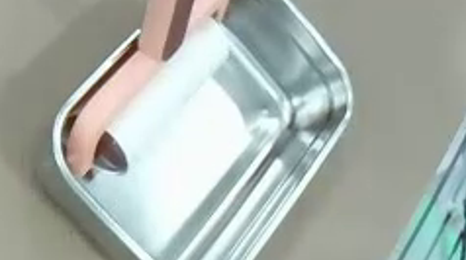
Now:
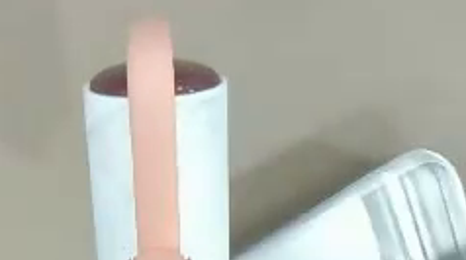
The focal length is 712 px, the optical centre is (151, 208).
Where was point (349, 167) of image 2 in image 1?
hidden
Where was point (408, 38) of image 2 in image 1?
out of view
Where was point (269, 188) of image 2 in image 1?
[76, 63]
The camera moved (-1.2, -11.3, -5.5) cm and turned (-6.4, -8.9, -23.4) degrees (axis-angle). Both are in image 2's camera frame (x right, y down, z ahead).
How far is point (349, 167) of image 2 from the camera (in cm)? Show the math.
In image 1: hidden, so can't triangulate
Estimated depth ≈ 46.6 cm
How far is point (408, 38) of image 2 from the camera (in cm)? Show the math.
In image 1: out of view, so can't triangulate
Estimated depth ≈ 47.0 cm
